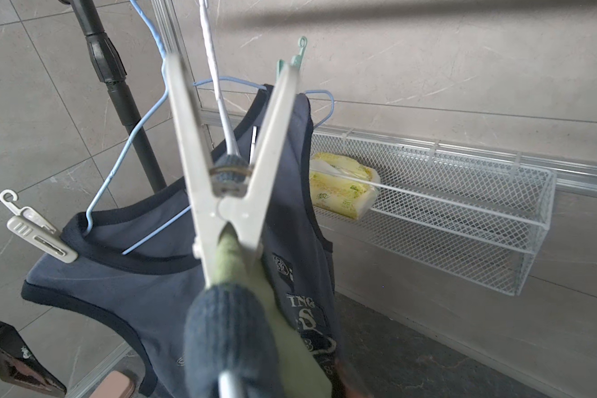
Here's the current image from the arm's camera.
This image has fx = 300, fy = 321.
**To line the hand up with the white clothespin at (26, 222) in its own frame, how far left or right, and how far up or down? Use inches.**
8.5 in to the left and 1.6 in down

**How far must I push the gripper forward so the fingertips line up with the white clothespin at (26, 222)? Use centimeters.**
15.6 cm

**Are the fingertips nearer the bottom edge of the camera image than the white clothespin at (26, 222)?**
yes

